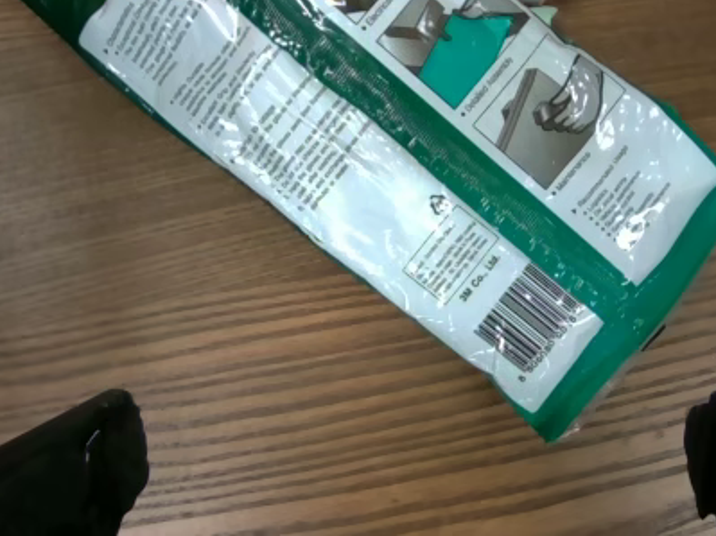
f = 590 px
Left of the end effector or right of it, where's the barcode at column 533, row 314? My answer: right.
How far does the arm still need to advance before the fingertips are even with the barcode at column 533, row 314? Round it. Looks like 12 cm.
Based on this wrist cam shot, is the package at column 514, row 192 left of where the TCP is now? no
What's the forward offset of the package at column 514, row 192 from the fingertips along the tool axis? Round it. Approximately 14 cm.
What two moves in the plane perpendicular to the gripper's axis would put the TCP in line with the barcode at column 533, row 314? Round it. The gripper should go 4 cm right and 7 cm down.
